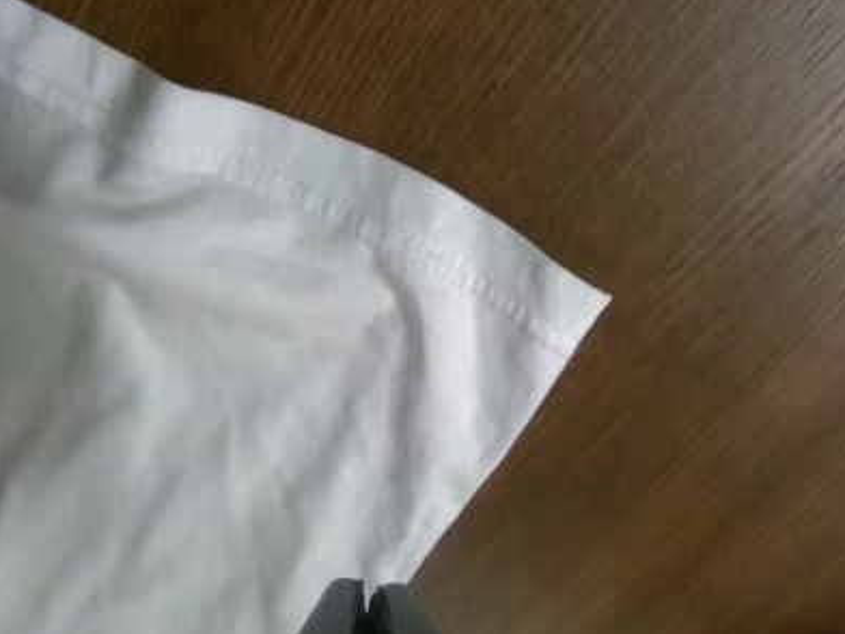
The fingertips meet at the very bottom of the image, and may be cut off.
In the photo, the white cloth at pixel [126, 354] is found to the left of the gripper.
Along where the gripper points, the separation between its tips and the white cloth is 11.1 centimetres.
